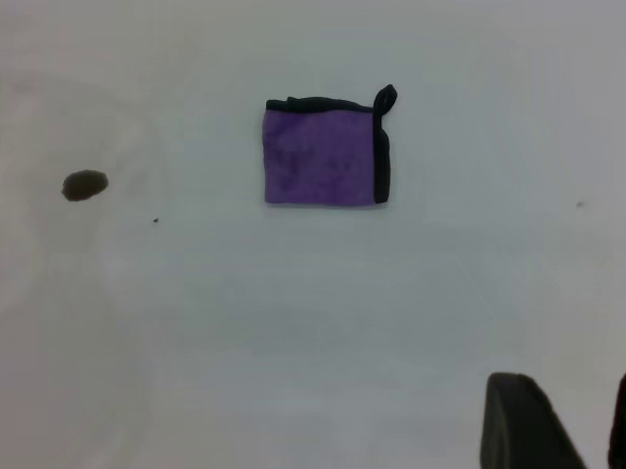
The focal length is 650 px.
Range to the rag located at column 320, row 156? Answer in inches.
24in
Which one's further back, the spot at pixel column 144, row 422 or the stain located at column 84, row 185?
the stain located at column 84, row 185
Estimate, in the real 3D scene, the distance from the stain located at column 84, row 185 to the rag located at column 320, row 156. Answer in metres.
0.22m
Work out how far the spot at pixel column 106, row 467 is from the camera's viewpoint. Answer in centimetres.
47cm
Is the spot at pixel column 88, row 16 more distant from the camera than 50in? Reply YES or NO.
NO
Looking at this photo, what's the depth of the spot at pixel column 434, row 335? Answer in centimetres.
51cm
